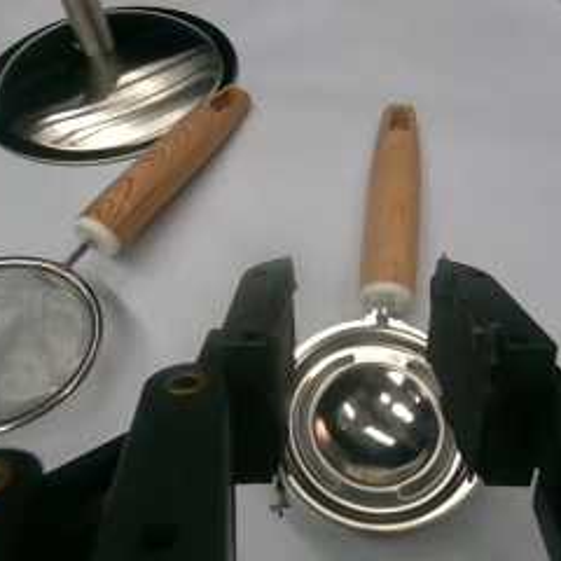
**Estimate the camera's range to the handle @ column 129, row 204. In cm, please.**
20.9 cm

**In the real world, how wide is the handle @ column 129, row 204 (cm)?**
2.2 cm

